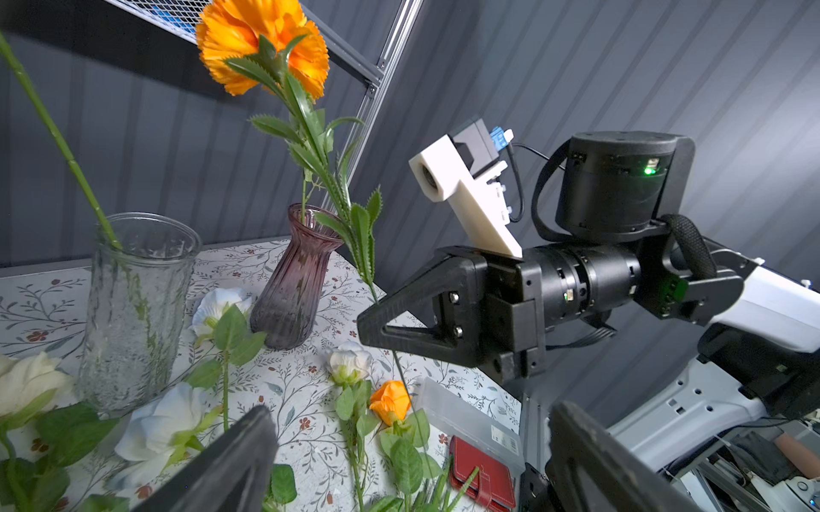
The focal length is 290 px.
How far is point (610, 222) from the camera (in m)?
0.181
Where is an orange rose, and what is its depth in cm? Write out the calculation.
Position in the image: (391, 399)
Opposite edges: (379, 388), (405, 415)
Span in pixels = sqrt((405 - 379)^2 + (415 - 388)^2) = 37 px
Physical span: about 5.5 cm
Depth = focal length * physical span / span in pixels = 290 * 5.5 / 37 = 43.1 cm
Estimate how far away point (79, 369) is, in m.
0.324
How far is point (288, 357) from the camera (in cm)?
46.9
